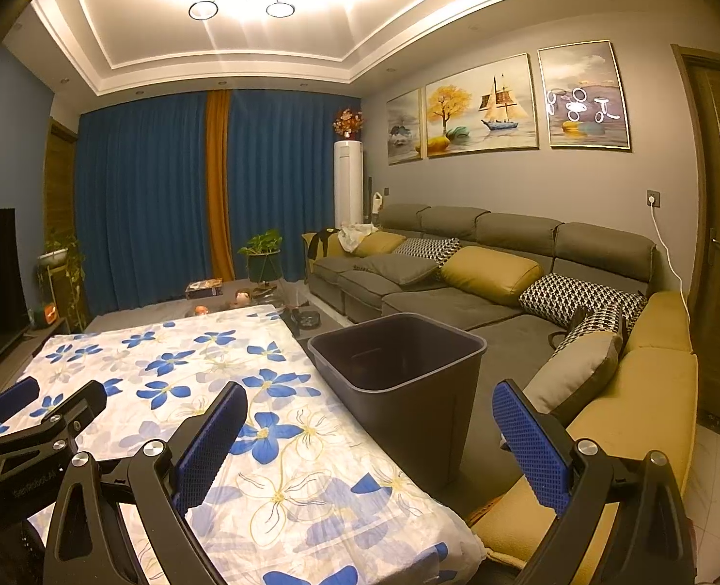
The spot at pixel [293, 162] vs the spot at pixel [499, 321], which is nearer the lens?
1) the spot at pixel [293, 162]
2) the spot at pixel [499, 321]
2)
Is the spot at pixel [162, 246] located more distant from the camera compared to the spot at pixel [296, 295]?
1) Yes
2) No
1)
Give the depth of the spot at pixel [167, 367] relative to the camera.
1) 0.46 meters
2) 0.70 meters
1)
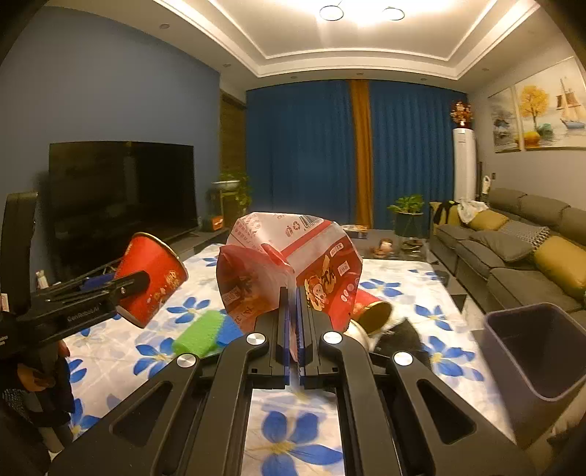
The spot at pixel [231, 222] vs the spot at pixel [285, 225], which is nearer the lens?
1) the spot at pixel [285, 225]
2) the spot at pixel [231, 222]
1)
Is the spot at pixel [339, 162] located more distant from the camera compared to the spot at pixel [100, 289]?
1) No
2) Yes
2)
Give the depth of the spot at pixel [369, 110] relative to the camera.
1) 4.88 meters
2) 2.75 meters
2)
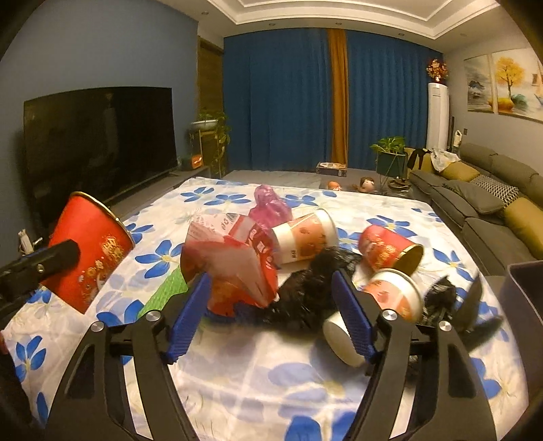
The spot at pixel [409, 143] vs the spot at pixel [205, 110], which is nearer the lens?
1) the spot at pixel [205, 110]
2) the spot at pixel [409, 143]
1)
Is the spot at pixel [373, 319] located more distant from the camera compared to the spot at pixel [325, 375]?
1) No
2) Yes
1)
Give the depth of the spot at pixel [192, 147] relative to the camera.
1) 9.22 meters
2) 4.47 meters
3) 2.16 meters
3)
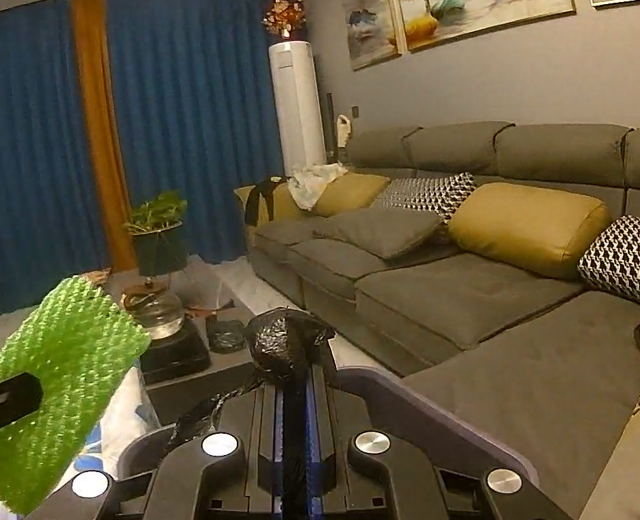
The spot at pixel [97, 248] vs the spot at pixel [228, 455], which is nearer the lens?
1) the spot at pixel [97, 248]
2) the spot at pixel [228, 455]
2)
Is the spot at pixel [428, 343] located more distant from the camera compared to the spot at pixel [304, 131]?
1) Yes
2) No
2)
Give the depth of the spot at pixel [15, 191] relative to the camera.
1) 2.54 meters
2) 1.60 meters
1)
